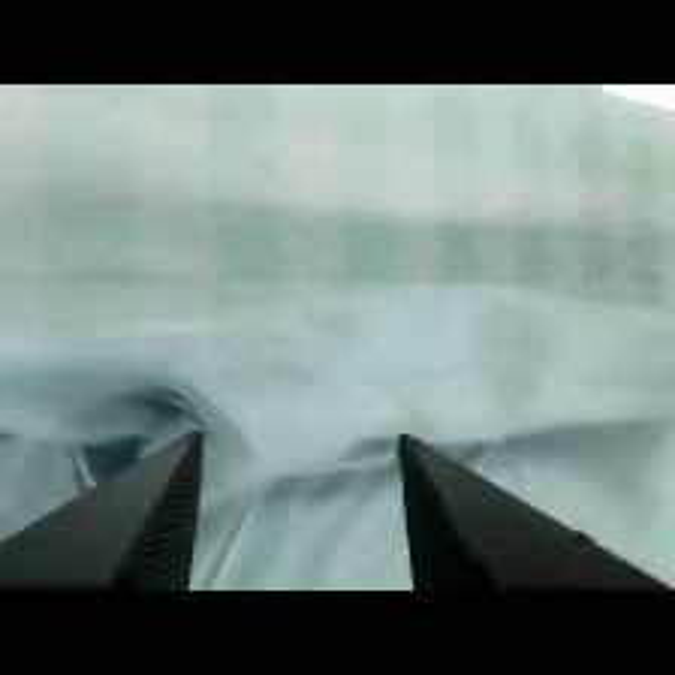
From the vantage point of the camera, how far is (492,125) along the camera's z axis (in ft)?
1.543

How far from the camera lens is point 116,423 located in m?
0.307

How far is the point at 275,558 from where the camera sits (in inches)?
13.90

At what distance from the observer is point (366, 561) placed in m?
0.389

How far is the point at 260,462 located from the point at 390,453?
0.086 metres

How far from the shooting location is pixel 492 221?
0.464 metres

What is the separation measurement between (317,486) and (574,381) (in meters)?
0.234

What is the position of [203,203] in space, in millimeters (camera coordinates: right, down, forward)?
(-52, -68, 338)

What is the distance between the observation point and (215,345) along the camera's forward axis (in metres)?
0.337

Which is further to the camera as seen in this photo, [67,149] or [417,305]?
[417,305]

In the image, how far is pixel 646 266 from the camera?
1.889 feet

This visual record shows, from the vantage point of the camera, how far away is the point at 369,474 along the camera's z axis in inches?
15.44

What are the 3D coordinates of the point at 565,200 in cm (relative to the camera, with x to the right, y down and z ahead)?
(17.8, -10.6, 51.4)

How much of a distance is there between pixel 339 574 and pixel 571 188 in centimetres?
32.3

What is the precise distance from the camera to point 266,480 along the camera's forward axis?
1.154ft

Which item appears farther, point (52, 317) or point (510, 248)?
point (510, 248)

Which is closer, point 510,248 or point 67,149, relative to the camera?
point 67,149

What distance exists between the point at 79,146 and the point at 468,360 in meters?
0.256

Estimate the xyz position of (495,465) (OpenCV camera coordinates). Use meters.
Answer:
(0.114, 0.074, 0.456)

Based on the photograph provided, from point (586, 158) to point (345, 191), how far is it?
23.9 cm

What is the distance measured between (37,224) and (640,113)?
19.54 inches
